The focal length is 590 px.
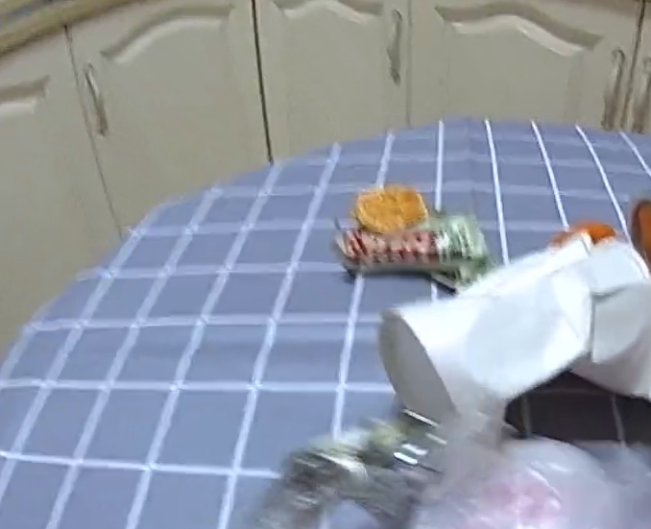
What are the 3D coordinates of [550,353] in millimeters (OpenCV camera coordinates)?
(61, 23, 151)

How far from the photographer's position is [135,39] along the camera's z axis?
41.21 inches

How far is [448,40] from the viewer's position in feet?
3.169

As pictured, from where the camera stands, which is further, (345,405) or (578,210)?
(578,210)

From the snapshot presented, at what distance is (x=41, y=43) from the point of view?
903 mm

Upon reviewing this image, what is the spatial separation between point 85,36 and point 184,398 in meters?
0.966

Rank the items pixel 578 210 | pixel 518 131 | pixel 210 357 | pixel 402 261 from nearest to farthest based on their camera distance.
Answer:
pixel 210 357
pixel 402 261
pixel 578 210
pixel 518 131

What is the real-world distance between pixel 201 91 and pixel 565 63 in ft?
2.385

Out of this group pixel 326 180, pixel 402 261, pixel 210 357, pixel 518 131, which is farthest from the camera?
pixel 518 131

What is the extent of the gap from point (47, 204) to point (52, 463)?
929 millimetres

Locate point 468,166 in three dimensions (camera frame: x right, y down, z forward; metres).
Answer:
(0.084, -0.061, 0.353)

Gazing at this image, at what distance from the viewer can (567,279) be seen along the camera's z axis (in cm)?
16.7

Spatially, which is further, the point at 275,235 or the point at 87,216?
the point at 87,216

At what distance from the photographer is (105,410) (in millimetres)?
225

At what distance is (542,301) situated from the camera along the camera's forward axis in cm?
16.0

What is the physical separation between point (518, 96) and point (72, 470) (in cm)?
90.7

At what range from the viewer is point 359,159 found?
373 millimetres

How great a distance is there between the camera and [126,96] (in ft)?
3.528

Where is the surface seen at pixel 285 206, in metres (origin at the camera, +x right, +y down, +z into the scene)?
(-0.023, -0.033, 0.334)

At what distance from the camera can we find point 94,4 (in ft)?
3.121

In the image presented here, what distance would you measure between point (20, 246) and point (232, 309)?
35.62 inches

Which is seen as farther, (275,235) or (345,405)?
(275,235)

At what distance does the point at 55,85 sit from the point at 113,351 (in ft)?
2.903
